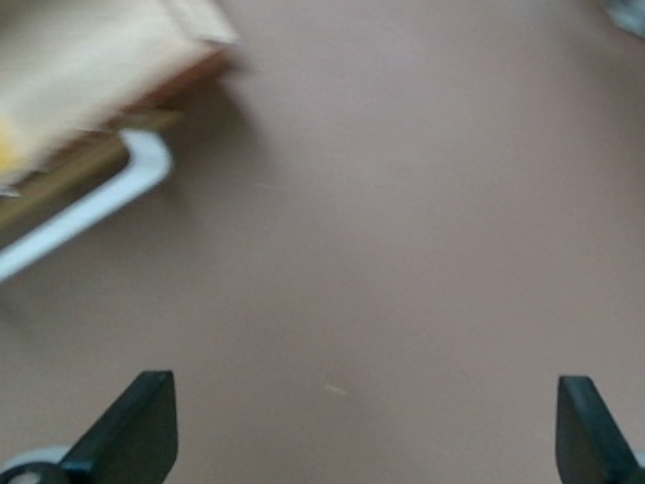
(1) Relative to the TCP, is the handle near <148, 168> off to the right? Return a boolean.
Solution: false
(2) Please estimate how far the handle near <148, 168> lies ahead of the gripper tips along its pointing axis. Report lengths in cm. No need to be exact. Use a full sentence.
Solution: Projected onto the approach axis, the distance from the fingertips to the handle near <148, 168> comes to 28 centimeters.
